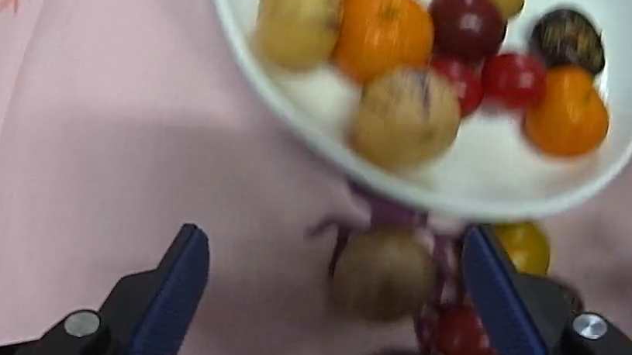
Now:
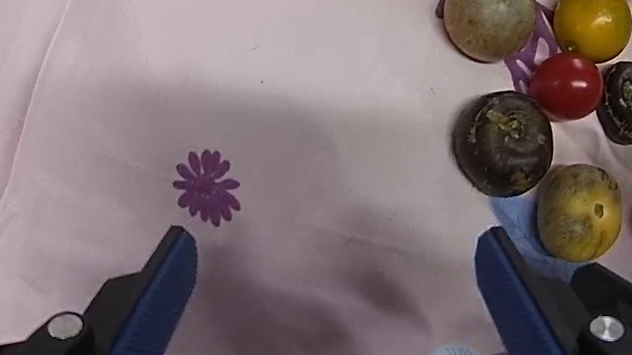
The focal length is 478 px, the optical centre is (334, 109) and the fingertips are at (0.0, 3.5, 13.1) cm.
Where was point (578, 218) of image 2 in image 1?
out of view
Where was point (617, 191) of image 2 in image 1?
out of view
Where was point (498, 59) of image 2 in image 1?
[395, 319]
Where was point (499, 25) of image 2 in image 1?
[390, 298]
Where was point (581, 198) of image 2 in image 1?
out of view
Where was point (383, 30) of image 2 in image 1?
[272, 301]
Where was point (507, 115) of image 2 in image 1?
out of view
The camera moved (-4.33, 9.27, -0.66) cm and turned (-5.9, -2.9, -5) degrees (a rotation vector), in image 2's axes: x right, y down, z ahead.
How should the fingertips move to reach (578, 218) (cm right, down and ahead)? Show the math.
In image 1: out of view, so can't triangulate
Depth ≈ 16.6 cm
Right of the camera ≈ 9.6 cm
Down from the camera ≈ 4.3 cm
Offset = (right, down, depth) - fingertips = (9.6, 4.3, 16.6) - (0.0, 3.5, 13.1) = (9.6, 0.8, 3.5) cm
Between the fingers? no
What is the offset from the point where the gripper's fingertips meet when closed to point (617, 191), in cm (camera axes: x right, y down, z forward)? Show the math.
In image 1: out of view, so can't triangulate
Depth ≈ 17.5 cm
Right of the camera ≈ 12.0 cm
Down from the camera ≈ 3.5 cm
Offset = (right, down, depth) - fingertips = (12.0, 3.5, 17.5) - (0.0, 3.5, 13.1) = (12.0, 0.0, 4.4) cm
Between the fingers? no
